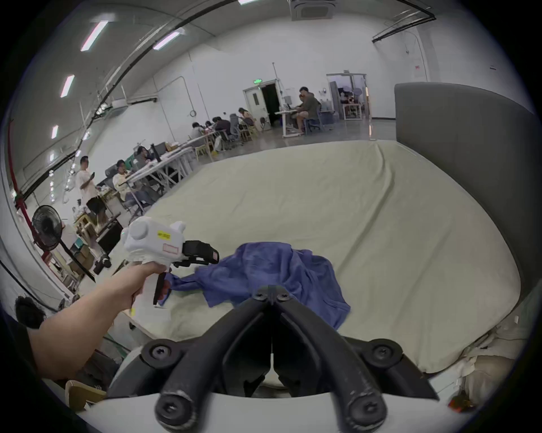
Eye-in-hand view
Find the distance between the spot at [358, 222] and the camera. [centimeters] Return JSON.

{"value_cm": 43.8}

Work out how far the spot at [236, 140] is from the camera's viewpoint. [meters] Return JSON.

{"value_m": 4.540}

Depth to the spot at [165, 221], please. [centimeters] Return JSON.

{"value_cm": 75.6}

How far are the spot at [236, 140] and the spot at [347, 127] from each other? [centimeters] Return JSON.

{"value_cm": 345.3}

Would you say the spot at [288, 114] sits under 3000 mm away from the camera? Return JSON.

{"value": false}

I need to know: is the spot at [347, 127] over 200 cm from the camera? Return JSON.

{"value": true}

